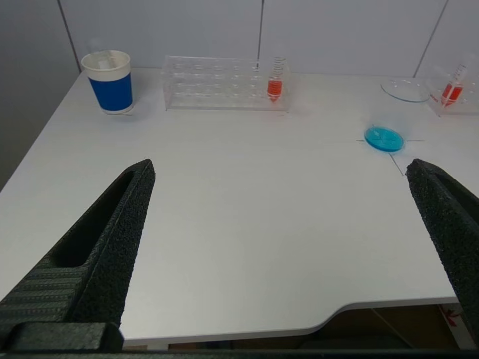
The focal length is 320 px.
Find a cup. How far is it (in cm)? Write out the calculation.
Position in the image: (106, 64)
Edge pixels: (104, 50), (109, 113)
Apparent size = √((109 − 104)² + (113 − 50)²) = 63 px
Real size ≈ 11.3 cm
Depth = focal length × real size / apparent size = 320 × 11.3 / 63 = 57.4 cm
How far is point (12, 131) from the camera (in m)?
0.891
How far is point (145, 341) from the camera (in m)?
0.330
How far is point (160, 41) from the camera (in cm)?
70.9
